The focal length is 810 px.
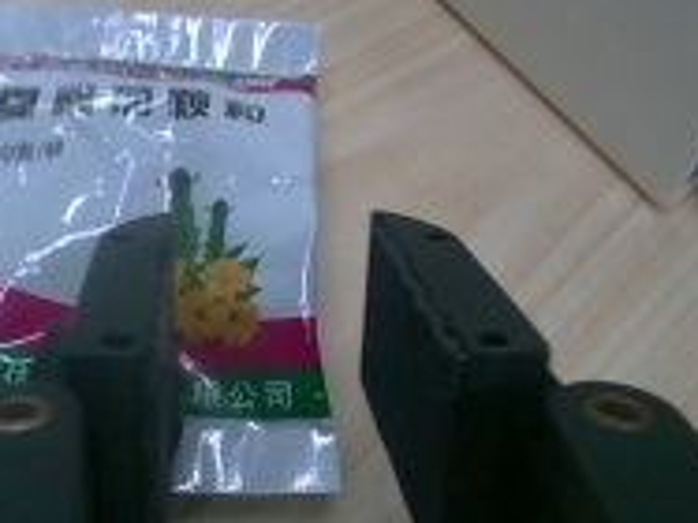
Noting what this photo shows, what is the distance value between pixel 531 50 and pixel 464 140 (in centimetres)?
2.2

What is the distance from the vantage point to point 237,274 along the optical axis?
0.116m

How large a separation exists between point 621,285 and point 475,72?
49mm

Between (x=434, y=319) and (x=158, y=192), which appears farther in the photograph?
(x=158, y=192)

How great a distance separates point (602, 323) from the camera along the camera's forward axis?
14.8 cm

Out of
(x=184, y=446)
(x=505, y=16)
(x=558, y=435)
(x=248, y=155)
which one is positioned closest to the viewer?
(x=558, y=435)

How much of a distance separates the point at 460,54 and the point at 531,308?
5.5cm

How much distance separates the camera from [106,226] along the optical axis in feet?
0.366

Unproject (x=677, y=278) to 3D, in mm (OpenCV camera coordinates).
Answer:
(57, 3, 158)

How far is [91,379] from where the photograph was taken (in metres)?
0.068

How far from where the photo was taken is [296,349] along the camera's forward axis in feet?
0.371

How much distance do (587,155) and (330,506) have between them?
87 millimetres

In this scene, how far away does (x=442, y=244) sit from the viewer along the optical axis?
3.70 inches

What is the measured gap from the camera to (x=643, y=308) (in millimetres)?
152

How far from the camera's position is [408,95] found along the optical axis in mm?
159

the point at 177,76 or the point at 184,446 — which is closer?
the point at 184,446

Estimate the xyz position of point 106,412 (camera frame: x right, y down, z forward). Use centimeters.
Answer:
(-2.1, 1.3, 6.9)
